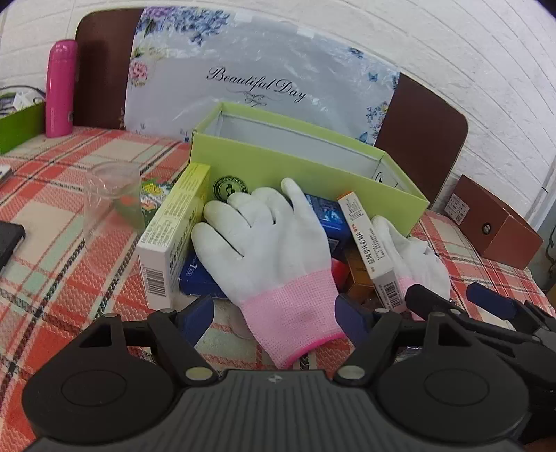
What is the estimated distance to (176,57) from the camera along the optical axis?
34.6cm

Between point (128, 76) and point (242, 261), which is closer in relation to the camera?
point (242, 261)

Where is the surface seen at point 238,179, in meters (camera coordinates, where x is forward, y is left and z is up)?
(0.254, 0.036, 0.057)

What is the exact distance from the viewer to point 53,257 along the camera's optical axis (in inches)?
6.62

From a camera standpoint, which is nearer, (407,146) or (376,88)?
(376,88)

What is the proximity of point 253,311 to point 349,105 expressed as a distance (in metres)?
0.398

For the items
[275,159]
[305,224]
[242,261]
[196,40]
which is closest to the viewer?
[242,261]

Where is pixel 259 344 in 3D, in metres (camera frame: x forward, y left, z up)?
(0.176, 0.011, -0.079)

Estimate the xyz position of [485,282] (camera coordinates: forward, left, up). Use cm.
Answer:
(34.6, -38.2, -8.5)

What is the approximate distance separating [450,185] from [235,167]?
546 mm

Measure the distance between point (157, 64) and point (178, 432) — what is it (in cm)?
49.7

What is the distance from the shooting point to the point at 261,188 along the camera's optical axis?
9.79 inches

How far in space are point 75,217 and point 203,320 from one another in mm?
206

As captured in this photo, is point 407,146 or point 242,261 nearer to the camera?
point 242,261

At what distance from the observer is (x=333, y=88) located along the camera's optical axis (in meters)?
0.391

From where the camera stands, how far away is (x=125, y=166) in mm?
169

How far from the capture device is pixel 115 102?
384 millimetres

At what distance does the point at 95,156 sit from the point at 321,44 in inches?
15.93

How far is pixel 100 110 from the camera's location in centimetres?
39.0

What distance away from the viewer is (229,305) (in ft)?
0.644

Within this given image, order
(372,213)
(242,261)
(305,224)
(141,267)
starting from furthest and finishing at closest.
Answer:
(372,213) > (305,224) > (242,261) > (141,267)

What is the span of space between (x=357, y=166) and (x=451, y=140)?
25.9cm

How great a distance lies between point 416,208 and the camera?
279 millimetres
